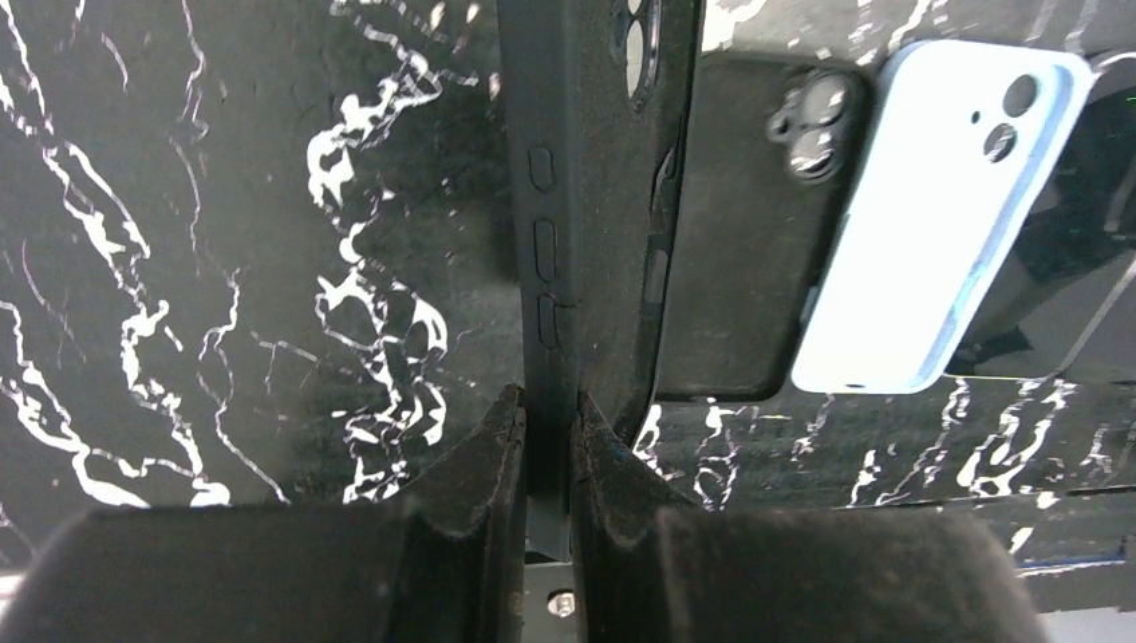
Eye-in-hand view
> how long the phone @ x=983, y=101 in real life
15.4 centimetres
